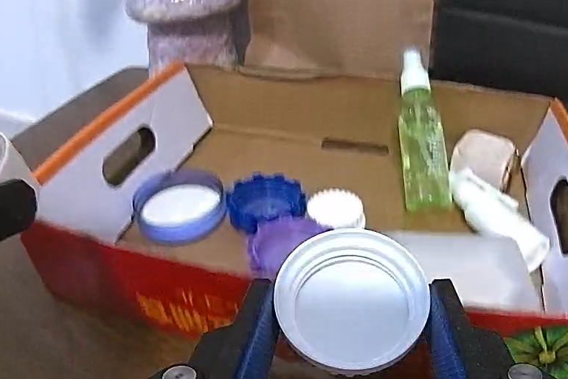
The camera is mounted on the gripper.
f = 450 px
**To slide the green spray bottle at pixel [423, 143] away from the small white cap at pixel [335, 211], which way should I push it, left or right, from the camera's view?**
right

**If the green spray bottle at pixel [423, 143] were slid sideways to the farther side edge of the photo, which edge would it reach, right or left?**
left

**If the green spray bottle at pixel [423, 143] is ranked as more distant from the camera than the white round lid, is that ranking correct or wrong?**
correct

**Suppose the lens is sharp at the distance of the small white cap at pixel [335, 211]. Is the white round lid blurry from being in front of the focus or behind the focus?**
in front of the focus

